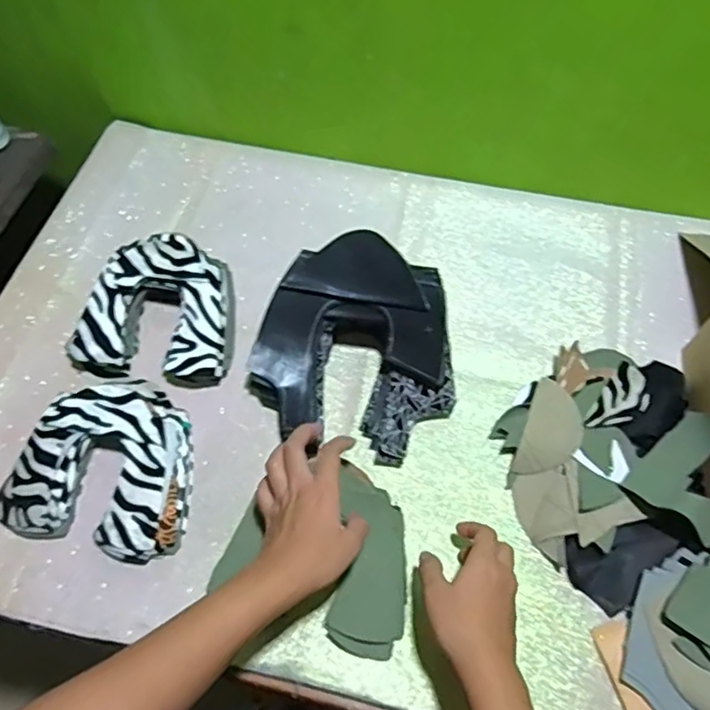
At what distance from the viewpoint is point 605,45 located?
2.109 ft

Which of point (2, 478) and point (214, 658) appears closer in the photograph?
point (214, 658)

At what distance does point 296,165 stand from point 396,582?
1.730ft

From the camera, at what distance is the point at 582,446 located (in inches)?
22.75

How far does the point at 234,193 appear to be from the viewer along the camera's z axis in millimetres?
780

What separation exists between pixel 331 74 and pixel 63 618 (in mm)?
612

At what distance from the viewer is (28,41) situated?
2.603 ft

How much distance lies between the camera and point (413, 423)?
602mm

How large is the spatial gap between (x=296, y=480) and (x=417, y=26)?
488 millimetres

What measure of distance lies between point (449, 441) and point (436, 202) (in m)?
0.32

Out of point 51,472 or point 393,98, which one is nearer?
point 51,472

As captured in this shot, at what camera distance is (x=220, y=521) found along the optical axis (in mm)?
581

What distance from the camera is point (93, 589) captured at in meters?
0.54

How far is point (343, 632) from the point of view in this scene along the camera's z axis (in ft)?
1.70

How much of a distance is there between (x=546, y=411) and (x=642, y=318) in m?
0.18

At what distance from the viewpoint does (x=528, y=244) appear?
725 mm

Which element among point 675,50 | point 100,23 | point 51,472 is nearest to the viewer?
point 51,472

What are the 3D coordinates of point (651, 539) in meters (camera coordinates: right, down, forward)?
(0.262, 0.163, 0.537)

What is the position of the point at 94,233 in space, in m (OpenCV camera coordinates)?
(-0.314, -0.147, 0.734)

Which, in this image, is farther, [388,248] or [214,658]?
[388,248]

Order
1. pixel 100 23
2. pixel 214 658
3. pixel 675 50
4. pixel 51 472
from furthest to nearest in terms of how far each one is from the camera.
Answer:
pixel 100 23, pixel 675 50, pixel 51 472, pixel 214 658

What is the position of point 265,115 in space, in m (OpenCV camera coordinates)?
(-0.113, -0.302, 0.769)

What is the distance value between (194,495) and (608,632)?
38.9cm
